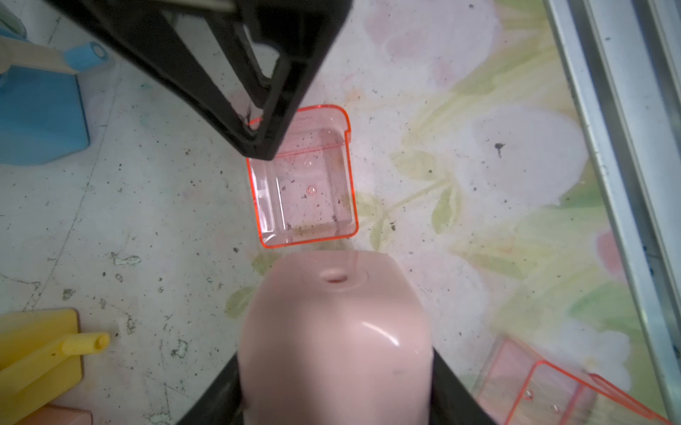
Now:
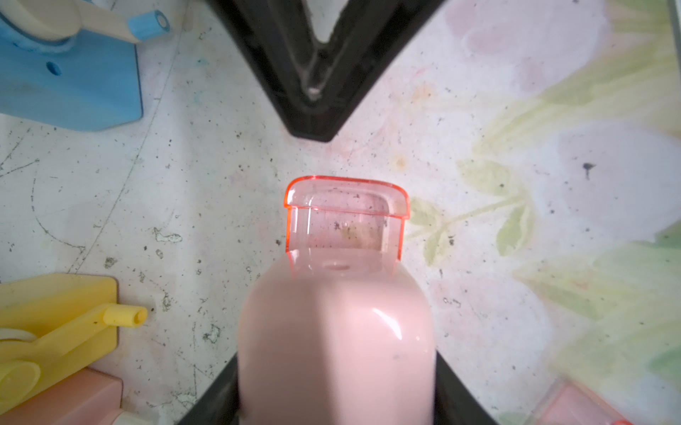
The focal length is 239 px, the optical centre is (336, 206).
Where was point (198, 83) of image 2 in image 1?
[143, 107]
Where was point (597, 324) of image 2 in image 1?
[524, 282]
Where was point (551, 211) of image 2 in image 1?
[474, 189]
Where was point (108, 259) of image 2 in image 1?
[65, 291]
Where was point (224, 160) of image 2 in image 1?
[175, 178]
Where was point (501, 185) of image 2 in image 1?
[430, 171]
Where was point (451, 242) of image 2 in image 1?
[393, 228]
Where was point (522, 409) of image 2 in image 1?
[472, 370]
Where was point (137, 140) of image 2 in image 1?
[86, 168]
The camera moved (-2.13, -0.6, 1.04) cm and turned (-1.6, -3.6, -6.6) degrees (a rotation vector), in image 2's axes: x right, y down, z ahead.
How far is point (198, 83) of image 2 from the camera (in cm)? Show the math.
In image 1: (143, 107)
Lens distortion: small, but non-square pixels can throw off triangulation
Estimated depth ≈ 15.4 cm
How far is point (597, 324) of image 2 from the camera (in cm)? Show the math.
In image 1: (524, 282)
Lens distortion: small
Without the rotation = (524, 282) rotated by (1.6, 3.6, 6.6) degrees = (537, 301)
Parallax in x = 537 − 597 = -60 px
Pixels from centre = 537 − 336 = 201 px
Depth = (focal length × move right − pixels from centre × move ahead) ÷ parallax = (239 × (-2.13) − 201 × 1.04) ÷ (-60) = (-509.07 − 209.04) ÷ (-60) = -718.11 ÷ (-60) = 12.0 cm
